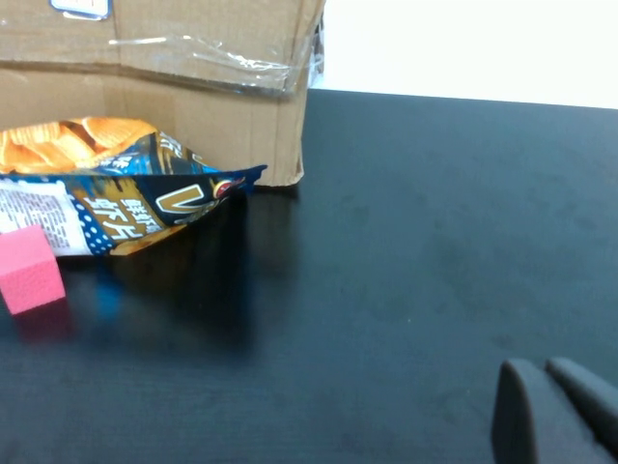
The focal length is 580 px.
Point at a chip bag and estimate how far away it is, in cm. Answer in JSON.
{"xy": [110, 186], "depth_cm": 37.1}
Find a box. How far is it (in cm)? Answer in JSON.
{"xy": [237, 130], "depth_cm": 46.8}
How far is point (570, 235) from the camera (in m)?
0.510
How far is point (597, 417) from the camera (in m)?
0.092
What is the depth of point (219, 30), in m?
0.405
